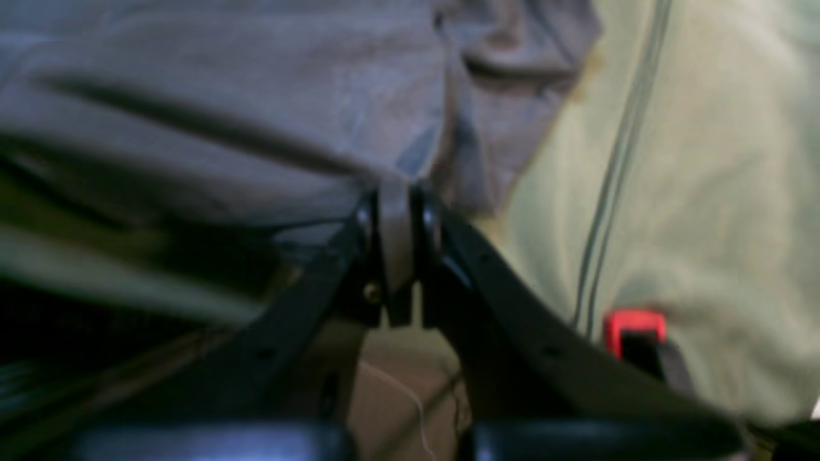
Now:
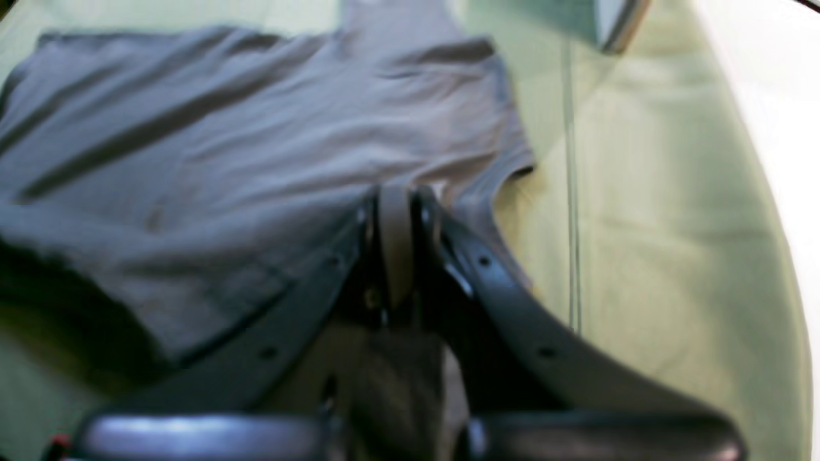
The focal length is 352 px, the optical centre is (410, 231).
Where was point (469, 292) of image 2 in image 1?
on the gripper
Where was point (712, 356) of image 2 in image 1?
[777, 188]
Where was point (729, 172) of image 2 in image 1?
out of view
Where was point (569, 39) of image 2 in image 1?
out of view
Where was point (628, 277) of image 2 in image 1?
[715, 76]
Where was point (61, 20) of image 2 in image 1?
out of view
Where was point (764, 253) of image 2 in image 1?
out of view
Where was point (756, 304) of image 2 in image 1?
out of view
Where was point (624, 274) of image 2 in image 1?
[711, 72]
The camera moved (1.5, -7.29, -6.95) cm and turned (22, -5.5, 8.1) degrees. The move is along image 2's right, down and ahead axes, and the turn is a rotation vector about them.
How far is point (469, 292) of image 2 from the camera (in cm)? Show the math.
In image 1: it moves with the camera, so can't triangulate
Depth ≈ 7.5 cm
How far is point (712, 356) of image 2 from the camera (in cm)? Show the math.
In image 1: (777, 188)
Lens distortion: small
Without the rotation = (777, 188) rotated by (-22, 5.5, -8.1) degrees = (853, 267)
Shift in x = 853 - 712 = 141 px
Pixels from centre = 853 - 410 = 443 px
Depth = (focal length * move right - pixels from centre * move ahead) / shift = (352 * 1.5 - 443 * (-6.95)) / 141 = (528 - (-3078.85)) / 141 = 3606.85 / 141 = 25.6 cm
